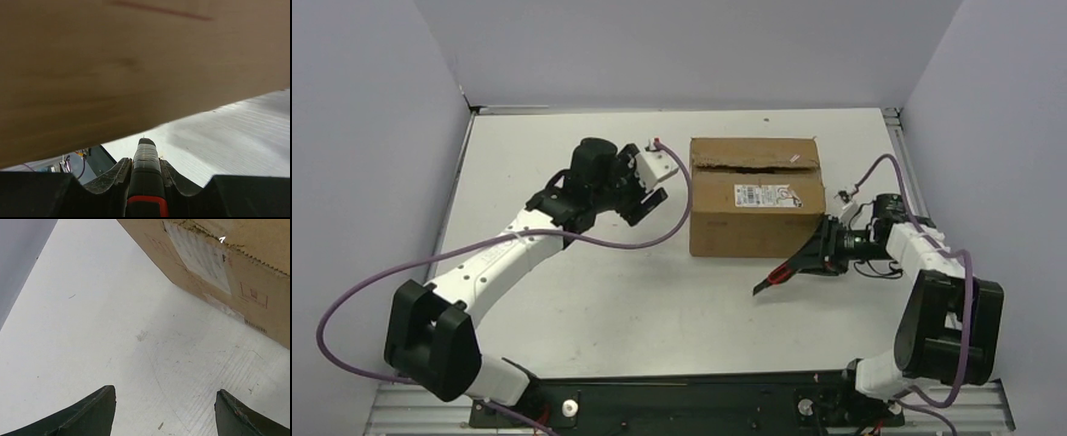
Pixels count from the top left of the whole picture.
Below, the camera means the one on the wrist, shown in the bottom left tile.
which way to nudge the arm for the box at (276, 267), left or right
Right.
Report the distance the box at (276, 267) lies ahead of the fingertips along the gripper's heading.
40 mm.
